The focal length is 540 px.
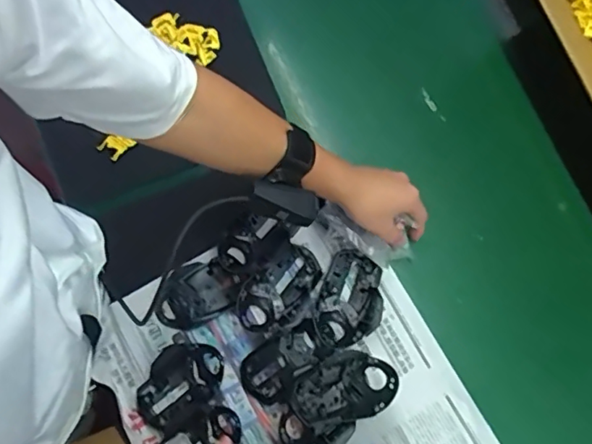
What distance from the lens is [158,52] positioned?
406 mm

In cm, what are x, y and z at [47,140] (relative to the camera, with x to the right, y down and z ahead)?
(-31.0, -10.1, 67.2)

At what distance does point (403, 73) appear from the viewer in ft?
2.433

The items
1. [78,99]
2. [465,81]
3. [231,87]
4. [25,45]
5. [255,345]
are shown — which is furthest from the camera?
[465,81]

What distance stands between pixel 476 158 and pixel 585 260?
18.4cm

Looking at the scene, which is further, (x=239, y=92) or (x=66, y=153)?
(x=66, y=153)

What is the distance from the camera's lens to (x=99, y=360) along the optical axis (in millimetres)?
625

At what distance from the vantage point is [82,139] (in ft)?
2.261

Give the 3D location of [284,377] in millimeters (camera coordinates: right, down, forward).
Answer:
(-14, 177, 617)

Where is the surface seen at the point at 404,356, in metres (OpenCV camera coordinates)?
(0.128, 0.159, 0.640)

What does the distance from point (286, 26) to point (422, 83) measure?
0.248 metres

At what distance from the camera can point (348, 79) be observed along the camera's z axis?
0.787 metres

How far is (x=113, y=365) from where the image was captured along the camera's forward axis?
0.634 m

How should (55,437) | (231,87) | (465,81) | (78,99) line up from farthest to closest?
(465,81) > (55,437) > (231,87) > (78,99)

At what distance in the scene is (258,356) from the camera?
630 mm

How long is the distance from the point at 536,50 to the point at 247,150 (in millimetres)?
488

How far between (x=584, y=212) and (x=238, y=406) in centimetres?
49.1

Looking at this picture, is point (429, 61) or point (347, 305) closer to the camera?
point (347, 305)

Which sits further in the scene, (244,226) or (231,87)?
(244,226)

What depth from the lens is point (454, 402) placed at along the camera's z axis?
629mm

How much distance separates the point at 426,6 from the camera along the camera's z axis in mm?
735

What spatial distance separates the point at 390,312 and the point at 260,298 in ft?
0.516

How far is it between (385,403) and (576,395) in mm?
245
